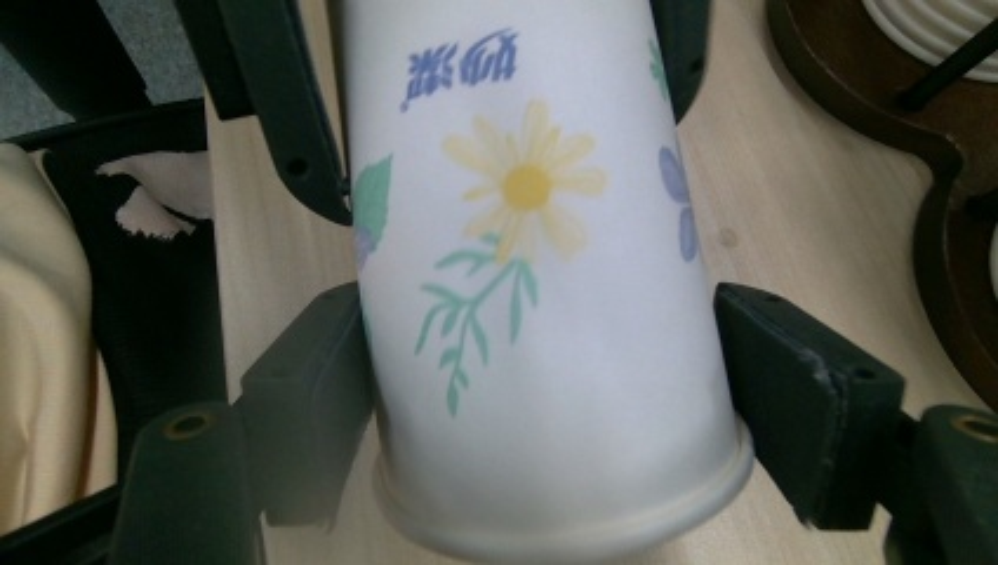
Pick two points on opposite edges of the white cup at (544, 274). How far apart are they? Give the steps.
Actual span ≈ 4.4 cm
Edge pixels: (360, 289), (700, 262)
Span in the image = √((700 - 360)² + (289 - 262)²) = 341 px
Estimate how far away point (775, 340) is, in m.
0.070
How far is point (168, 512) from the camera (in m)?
0.042
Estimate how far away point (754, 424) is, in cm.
7.4
